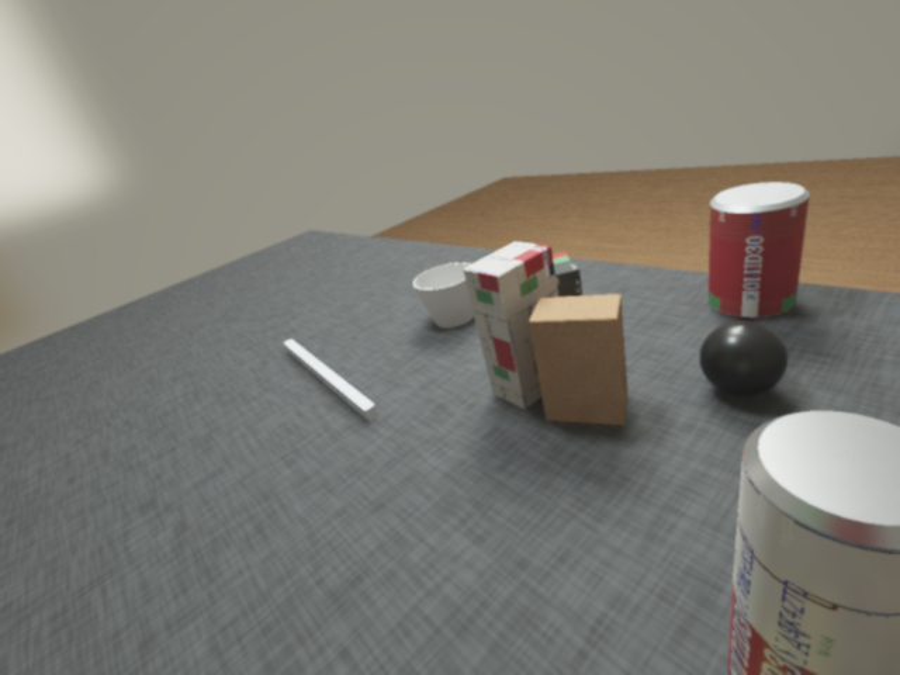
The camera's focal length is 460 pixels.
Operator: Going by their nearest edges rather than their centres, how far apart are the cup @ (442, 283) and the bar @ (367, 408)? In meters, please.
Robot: About 0.14 metres
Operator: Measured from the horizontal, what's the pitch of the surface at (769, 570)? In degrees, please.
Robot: About 90 degrees
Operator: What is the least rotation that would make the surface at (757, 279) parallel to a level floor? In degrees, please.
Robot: About 90 degrees
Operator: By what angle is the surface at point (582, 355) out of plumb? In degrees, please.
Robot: About 0 degrees
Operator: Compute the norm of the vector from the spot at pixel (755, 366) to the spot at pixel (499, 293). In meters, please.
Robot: About 0.19 metres
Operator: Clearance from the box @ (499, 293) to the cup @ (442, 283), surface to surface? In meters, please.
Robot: About 0.13 metres
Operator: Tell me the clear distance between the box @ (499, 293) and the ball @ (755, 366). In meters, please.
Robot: About 0.11 metres
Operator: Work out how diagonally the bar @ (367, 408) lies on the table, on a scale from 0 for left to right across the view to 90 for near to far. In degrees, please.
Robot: About 53 degrees
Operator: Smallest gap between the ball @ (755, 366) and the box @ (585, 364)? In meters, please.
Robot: About 0.05 metres
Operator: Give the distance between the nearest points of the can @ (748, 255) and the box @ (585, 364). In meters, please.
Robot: About 0.15 metres
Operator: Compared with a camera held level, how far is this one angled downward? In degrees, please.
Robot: About 27 degrees
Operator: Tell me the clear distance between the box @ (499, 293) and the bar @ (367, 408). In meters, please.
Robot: About 0.11 metres
